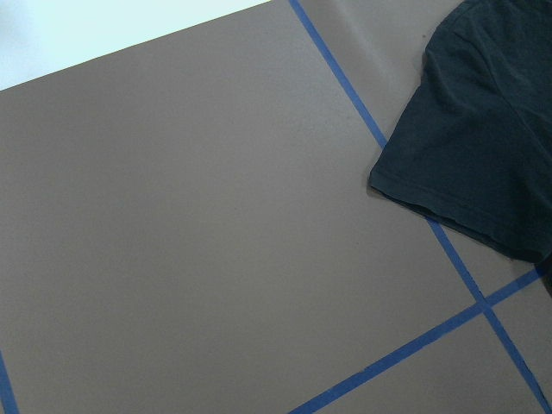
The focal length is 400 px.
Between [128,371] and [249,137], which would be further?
[249,137]

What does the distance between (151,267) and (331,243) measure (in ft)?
0.55

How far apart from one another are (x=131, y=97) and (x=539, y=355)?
466 mm

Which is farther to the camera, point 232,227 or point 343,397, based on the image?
point 232,227

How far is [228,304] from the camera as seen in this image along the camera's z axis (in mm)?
358

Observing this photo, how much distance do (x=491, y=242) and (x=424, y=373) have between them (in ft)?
0.47

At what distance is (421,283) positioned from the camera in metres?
0.38

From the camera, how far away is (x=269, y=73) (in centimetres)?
43.7

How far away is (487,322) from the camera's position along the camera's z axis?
1.218 feet

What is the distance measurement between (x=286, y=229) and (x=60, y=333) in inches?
8.47

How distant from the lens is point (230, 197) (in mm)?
389

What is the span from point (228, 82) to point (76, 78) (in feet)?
0.51

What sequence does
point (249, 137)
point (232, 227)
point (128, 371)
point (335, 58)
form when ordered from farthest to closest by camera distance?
point (335, 58)
point (249, 137)
point (232, 227)
point (128, 371)

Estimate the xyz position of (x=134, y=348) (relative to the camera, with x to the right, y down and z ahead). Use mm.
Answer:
(-120, 118, 340)

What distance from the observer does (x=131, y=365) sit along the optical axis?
0.34 metres

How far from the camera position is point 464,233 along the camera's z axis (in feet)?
1.30

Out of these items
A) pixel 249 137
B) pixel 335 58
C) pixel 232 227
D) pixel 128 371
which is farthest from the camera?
pixel 335 58

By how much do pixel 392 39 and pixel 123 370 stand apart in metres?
0.44

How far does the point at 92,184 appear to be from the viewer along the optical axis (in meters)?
0.38

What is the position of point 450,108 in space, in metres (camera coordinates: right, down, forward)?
(0.190, -0.110, 0.436)

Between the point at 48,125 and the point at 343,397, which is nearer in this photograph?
the point at 343,397

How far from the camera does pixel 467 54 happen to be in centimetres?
46.0

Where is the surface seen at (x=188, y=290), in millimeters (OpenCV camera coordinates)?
(-79, 72, 359)
